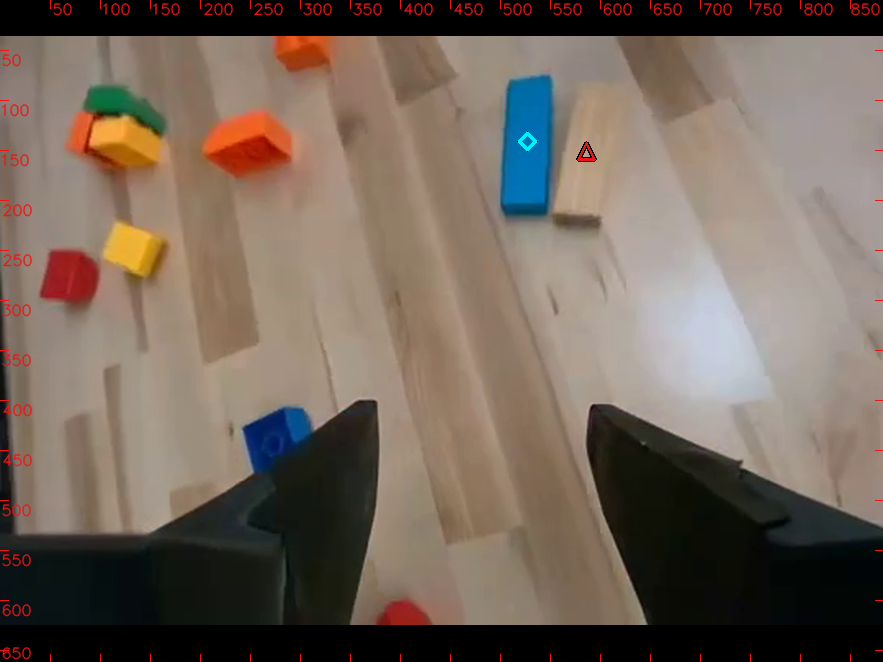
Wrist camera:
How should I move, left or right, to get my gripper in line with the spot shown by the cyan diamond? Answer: Right.
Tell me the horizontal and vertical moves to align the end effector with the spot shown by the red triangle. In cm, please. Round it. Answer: 7 cm to the right / 5 cm up.
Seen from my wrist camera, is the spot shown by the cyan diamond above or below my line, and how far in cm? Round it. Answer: 5 cm up.
